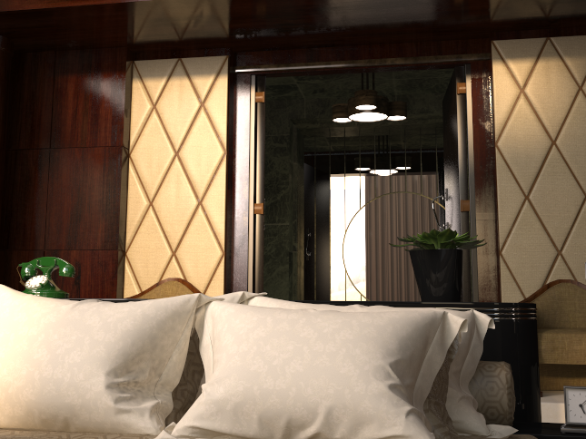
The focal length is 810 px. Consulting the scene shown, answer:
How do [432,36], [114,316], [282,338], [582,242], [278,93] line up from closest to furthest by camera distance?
[282,338], [114,316], [582,242], [432,36], [278,93]

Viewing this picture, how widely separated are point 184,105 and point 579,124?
2.19 metres

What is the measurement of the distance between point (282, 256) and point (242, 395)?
4684 mm

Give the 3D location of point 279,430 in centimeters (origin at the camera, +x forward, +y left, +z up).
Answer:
(145, 3, -37)

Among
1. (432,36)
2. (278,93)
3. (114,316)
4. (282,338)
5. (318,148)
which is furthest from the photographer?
(318,148)

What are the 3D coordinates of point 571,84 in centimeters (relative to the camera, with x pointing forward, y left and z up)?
(438, -149, 73)

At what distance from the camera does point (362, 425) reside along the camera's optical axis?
1416 mm

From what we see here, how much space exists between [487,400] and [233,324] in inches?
27.2

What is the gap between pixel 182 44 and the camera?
15.4 ft

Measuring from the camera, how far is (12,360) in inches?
61.8

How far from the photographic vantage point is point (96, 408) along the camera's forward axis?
151cm

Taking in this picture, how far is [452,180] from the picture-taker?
4.87 m

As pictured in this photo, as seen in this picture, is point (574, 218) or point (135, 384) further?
point (574, 218)

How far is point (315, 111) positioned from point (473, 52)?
1834mm

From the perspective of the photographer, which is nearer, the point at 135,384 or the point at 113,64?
the point at 135,384

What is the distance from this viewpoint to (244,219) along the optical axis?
4.71 m

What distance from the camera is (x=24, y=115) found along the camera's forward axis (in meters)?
4.77

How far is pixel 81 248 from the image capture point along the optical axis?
4.61 meters

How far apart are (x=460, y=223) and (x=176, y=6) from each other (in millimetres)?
1955

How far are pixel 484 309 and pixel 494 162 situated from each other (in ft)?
8.02

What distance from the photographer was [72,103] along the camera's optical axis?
4.74 meters

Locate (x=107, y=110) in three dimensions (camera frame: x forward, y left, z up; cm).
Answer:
(469, 110, 65)

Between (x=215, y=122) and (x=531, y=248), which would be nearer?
(x=531, y=248)
